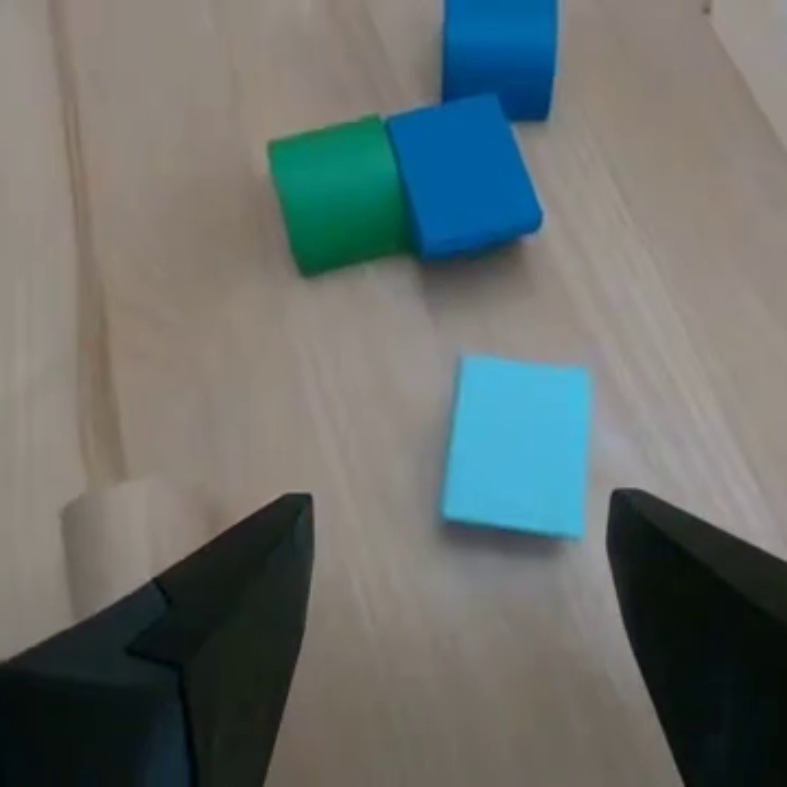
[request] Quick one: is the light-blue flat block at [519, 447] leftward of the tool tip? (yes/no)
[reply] no
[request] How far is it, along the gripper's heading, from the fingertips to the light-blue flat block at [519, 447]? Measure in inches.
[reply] 1.5in
